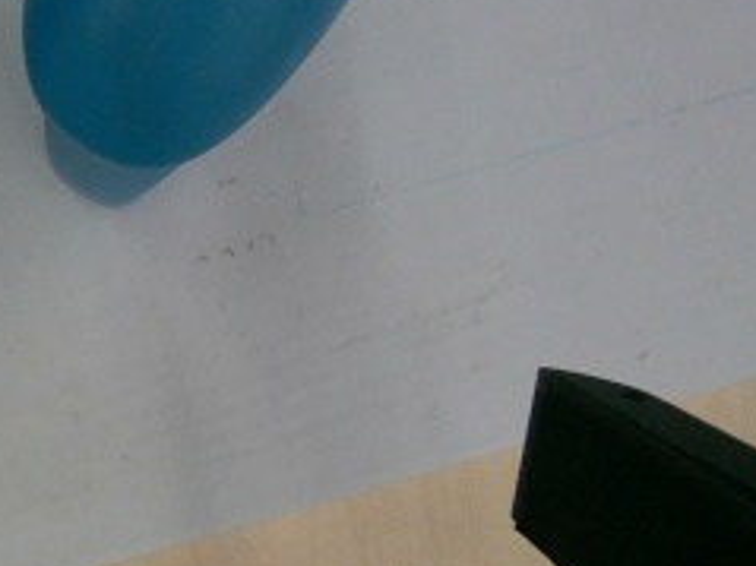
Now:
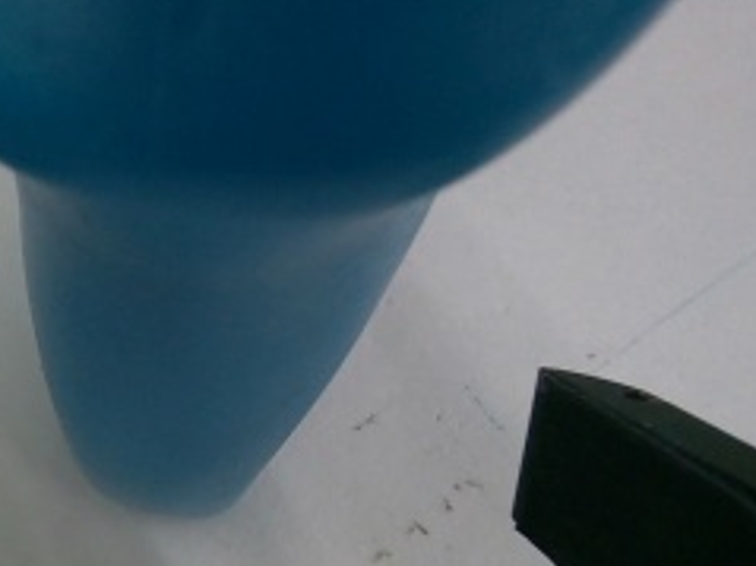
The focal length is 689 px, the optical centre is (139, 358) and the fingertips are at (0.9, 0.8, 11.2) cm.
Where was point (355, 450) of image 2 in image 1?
[215, 195]
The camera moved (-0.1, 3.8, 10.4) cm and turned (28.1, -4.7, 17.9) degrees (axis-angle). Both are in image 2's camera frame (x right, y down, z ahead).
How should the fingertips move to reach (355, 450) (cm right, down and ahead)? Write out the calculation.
Same point in image 1: (215, 195)
Lens distortion: small
Corrected for the turn = (215, 195) rotated by (-28.1, 4.7, -17.9) degrees = (272, 509)
Disparity in x = 272 − 355 = -83 px
Pixels from centre = 272 − 139 = 133 px
Depth = (focal length × move right − pixels from centre × move ahead) / disparity = (689 × (-0.1) − 133 × 10.4) / (-83) = (-68.9 − 1383.2) / (-83) = -1452.1 / (-83) = 17.5 cm
Right of the camera = (x − centre x) × depth / focal length = (355 − 139) × 17.5 / 689 = 5.5 cm
Down from the camera = (y − centre y) × depth / focal length = (450 − 358) × 17.5 / 689 = 2.3 cm
From the fingertips = (right, down, depth) − fingertips = (5.5, 2.3, 17.5) − (0.9, 0.8, 11.2) = (4.6, 1.5, 6.3) cm
Would closing now pinch that exact spot? no
